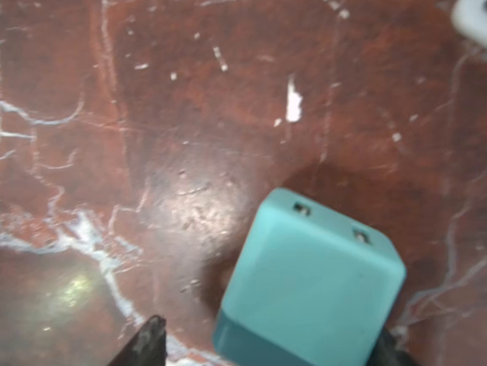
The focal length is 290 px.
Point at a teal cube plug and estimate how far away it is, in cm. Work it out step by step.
Position in the image: (318, 274)
Edge pixels: (234, 269), (378, 334)
Apparent span = √((378 - 234)² + (334 - 269)²) = 158 px
Physical span ≈ 4.1 cm
Distance = focal length · physical span / apparent span = 290 · 4.1 / 158 = 7.5 cm
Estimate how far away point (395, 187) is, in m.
0.091
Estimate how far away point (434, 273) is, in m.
0.092
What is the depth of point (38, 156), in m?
0.123
